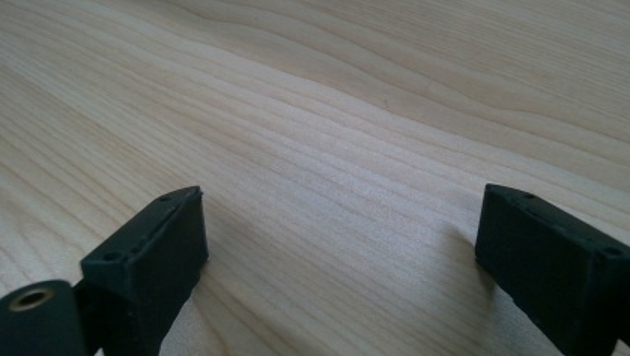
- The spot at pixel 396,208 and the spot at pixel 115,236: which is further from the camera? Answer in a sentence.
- Of the spot at pixel 396,208 and the spot at pixel 115,236, the more distant from the viewpoint is the spot at pixel 396,208.
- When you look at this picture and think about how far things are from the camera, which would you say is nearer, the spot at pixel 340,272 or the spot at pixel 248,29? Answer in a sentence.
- In the comparison between the spot at pixel 340,272 and the spot at pixel 248,29, the closer to the camera is the spot at pixel 340,272.
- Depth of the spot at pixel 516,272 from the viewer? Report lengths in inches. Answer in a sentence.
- From the viewpoint of this photo, the spot at pixel 516,272 is 2.9 inches away.
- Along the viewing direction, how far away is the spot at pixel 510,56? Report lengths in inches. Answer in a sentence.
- Measured from the camera, the spot at pixel 510,56 is 5.7 inches away.
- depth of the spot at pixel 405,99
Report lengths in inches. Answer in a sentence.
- The spot at pixel 405,99 appears at a camera distance of 5.2 inches.
